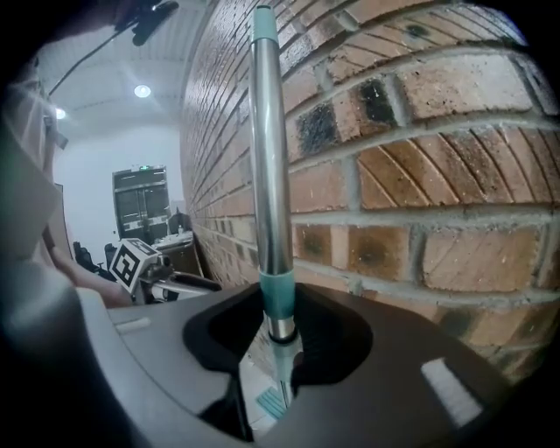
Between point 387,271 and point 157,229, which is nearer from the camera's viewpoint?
point 387,271

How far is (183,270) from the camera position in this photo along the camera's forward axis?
0.96m

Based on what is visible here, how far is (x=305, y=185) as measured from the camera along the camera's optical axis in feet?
0.47

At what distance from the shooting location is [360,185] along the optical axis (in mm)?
100

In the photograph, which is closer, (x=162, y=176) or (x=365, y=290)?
(x=365, y=290)

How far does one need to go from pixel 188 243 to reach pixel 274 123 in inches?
51.89

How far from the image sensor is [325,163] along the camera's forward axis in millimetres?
120

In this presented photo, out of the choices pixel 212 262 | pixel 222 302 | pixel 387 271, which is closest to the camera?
pixel 222 302

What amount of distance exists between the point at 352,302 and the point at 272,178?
0.273 feet

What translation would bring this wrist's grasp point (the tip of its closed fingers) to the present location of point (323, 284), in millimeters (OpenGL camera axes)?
(60, -28, -43)

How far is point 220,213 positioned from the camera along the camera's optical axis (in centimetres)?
42.4

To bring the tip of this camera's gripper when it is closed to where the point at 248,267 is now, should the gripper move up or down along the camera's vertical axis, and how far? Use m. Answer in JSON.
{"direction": "down", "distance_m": 0.070}

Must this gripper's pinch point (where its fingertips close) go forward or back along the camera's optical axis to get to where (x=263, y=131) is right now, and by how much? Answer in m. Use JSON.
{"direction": "back", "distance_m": 0.037}

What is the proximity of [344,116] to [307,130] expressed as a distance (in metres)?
0.04

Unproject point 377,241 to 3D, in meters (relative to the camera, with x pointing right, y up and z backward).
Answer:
(0.082, -0.018, -0.097)

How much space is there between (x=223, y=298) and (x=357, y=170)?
137 mm

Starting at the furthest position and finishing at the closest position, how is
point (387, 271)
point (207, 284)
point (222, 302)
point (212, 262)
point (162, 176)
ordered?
point (162, 176) → point (212, 262) → point (207, 284) → point (387, 271) → point (222, 302)

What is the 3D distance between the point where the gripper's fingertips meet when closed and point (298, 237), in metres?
0.07

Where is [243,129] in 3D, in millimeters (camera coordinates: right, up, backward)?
(-71, 175, -223)

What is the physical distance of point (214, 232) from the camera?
568mm

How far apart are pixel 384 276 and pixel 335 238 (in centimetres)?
5.8

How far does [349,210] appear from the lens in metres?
0.11

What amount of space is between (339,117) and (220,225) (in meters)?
0.48

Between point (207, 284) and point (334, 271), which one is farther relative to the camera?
point (207, 284)

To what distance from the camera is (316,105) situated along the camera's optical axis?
4.32 inches

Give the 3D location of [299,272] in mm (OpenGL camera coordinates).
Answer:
(27, -76, -179)

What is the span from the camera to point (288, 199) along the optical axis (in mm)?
80
